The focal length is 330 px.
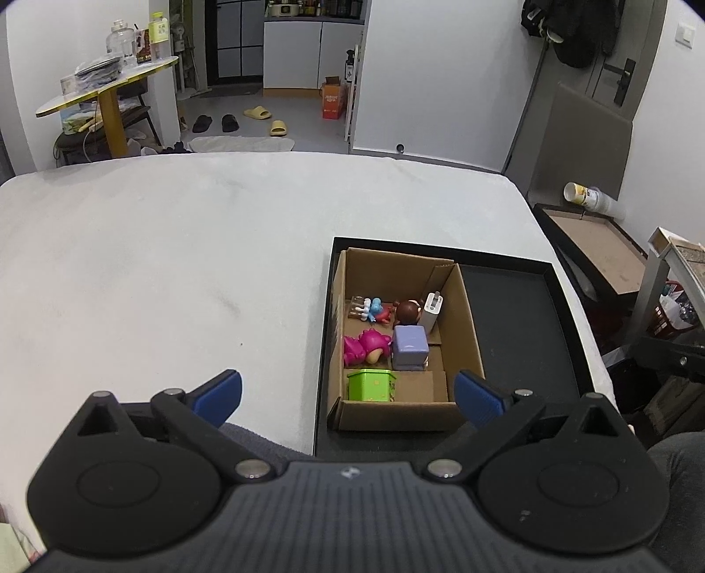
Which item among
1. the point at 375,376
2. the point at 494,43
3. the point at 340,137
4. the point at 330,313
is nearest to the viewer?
the point at 375,376

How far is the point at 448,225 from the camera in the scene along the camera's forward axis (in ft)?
2.039

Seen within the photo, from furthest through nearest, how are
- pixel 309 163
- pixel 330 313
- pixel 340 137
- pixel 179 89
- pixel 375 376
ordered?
pixel 179 89 > pixel 340 137 > pixel 309 163 > pixel 330 313 > pixel 375 376

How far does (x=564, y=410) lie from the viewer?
0.257 ft

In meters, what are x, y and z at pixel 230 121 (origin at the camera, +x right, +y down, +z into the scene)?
(-0.760, -1.122, 1.820)

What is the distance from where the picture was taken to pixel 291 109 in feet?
6.905

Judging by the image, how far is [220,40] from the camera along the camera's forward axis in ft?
7.279

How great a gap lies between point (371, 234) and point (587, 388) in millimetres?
447

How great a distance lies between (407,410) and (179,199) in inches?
23.93

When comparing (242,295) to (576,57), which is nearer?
(242,295)

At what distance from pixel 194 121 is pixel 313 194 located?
1947 millimetres

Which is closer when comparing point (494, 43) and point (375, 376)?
point (375, 376)

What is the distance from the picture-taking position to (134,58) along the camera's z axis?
76.9cm

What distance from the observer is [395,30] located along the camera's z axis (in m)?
1.126

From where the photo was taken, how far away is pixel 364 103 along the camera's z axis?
4.725ft

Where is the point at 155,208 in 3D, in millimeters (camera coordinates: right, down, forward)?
(-401, -181, 587)

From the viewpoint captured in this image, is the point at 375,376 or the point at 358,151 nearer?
the point at 375,376

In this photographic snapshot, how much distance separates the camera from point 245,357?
15.62 inches

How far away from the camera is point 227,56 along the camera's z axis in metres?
2.366

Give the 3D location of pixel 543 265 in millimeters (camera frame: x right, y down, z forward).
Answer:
(354, -55, 522)

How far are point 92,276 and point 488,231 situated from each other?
76.4 cm

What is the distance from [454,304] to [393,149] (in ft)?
4.856

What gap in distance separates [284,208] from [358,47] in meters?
1.373
